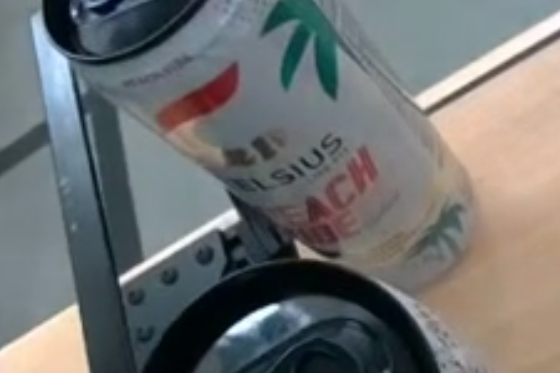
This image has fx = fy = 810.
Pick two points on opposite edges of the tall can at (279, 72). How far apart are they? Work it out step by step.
Real span ≈ 5.0 cm
Edges: (193, 159), (344, 8)
Span in pixels = √((344 − 193)² + (159 − 8)²) = 214 px
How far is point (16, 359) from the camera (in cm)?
43.9
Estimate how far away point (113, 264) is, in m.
0.173
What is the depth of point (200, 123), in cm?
18.0
